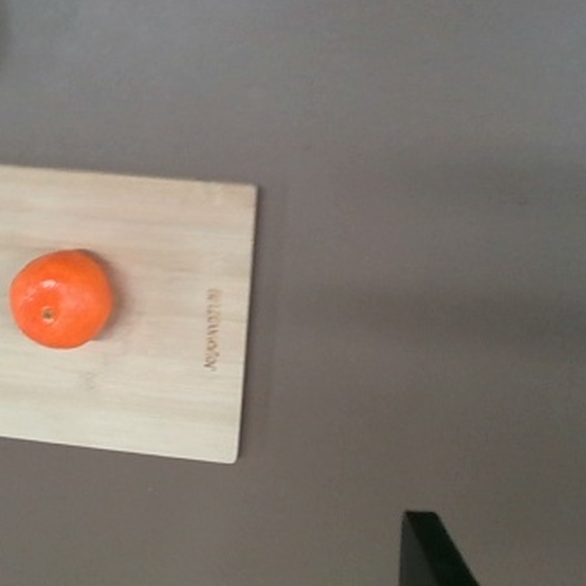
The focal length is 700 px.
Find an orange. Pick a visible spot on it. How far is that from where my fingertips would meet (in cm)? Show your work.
Where the fingertips would meet: at (196, 549), depth ≈ 16.4 cm
Orange: at (60, 294), depth ≈ 51.3 cm
Ahead = object depth - fingertip depth = 51.3 - 16.4 = 34.9 cm
Right of the fingertips ≈ -12.1 cm
Down from the fingertips ≈ -5.5 cm
Straight-line distance = sqrt(ahead^2 + right^2 + down^2) = sqrt(34.9^2 + (-12.1)^2 + (-5.5)^2) = 37.3 cm
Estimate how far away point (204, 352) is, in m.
0.575
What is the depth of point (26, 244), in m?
0.563
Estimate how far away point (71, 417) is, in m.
0.606
